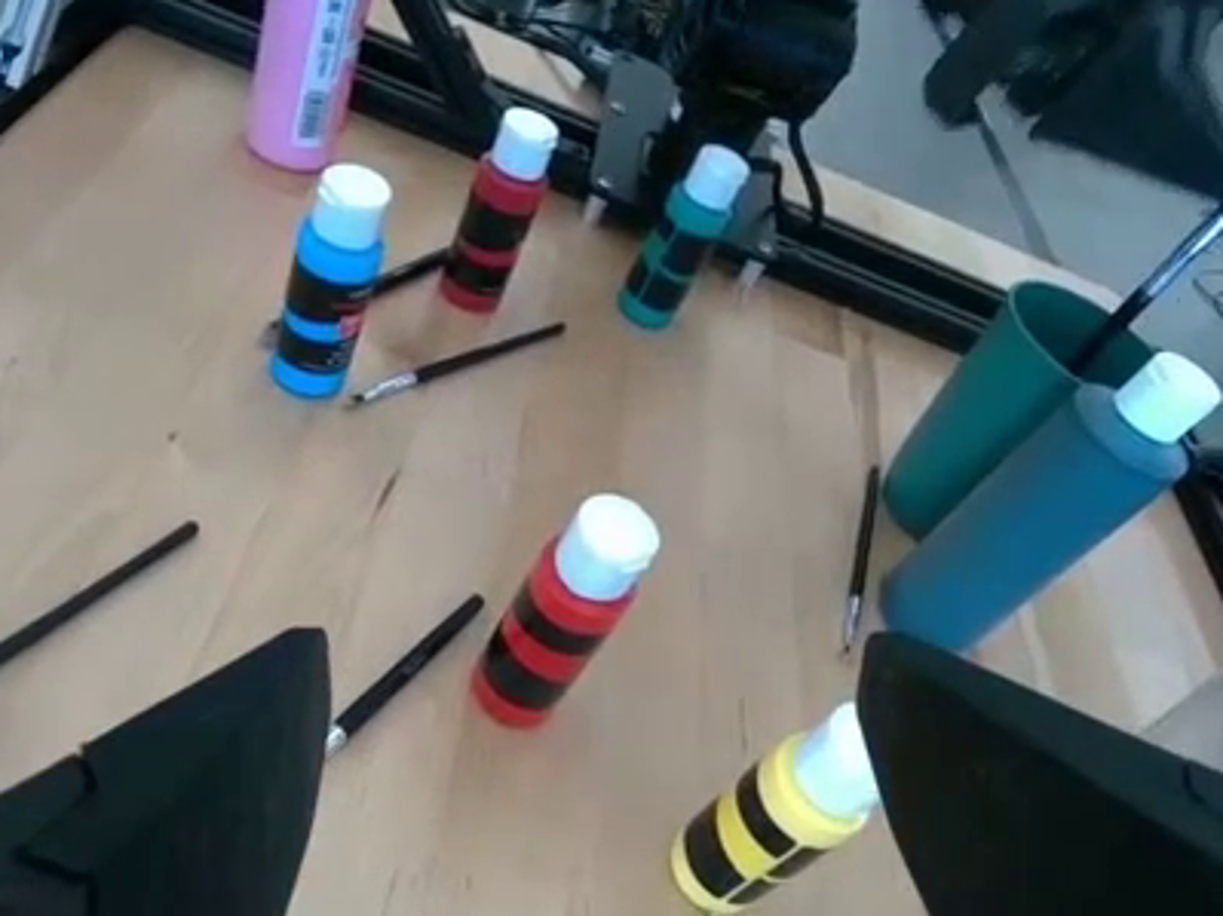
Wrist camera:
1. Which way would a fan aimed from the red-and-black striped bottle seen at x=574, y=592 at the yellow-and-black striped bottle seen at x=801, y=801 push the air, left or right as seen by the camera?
right
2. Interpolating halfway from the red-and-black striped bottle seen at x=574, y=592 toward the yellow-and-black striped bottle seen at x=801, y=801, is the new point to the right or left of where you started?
right
